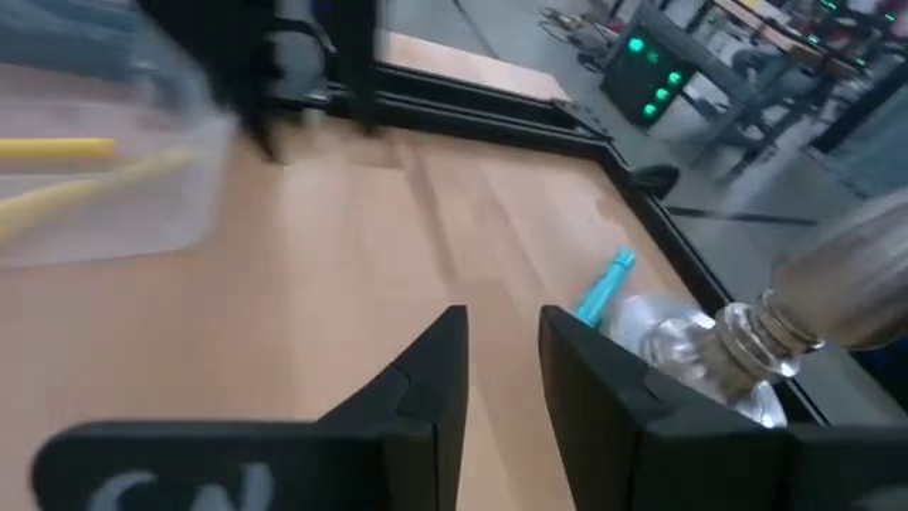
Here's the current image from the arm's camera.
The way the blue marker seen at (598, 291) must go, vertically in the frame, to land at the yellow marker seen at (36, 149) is up.
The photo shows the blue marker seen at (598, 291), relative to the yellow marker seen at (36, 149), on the right.
